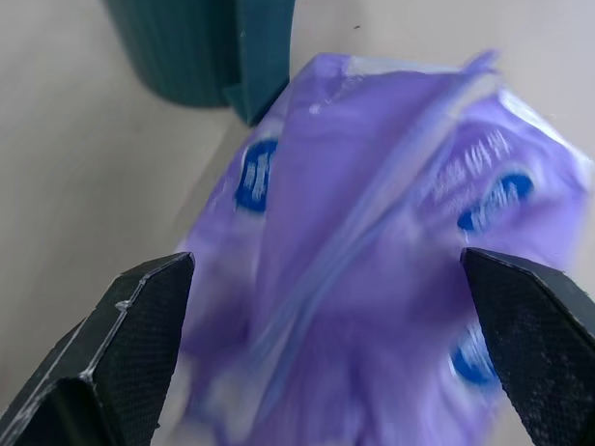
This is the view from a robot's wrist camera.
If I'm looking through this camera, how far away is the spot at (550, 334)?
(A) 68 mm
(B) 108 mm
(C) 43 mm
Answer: (A)
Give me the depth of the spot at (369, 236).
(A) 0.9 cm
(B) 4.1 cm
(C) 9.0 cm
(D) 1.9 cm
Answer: (C)
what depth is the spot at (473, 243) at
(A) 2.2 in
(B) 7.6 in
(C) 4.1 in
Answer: (C)
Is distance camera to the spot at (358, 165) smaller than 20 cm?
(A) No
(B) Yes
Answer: (B)
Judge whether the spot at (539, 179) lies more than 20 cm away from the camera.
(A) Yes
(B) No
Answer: (B)
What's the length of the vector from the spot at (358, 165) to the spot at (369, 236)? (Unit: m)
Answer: 0.017 m
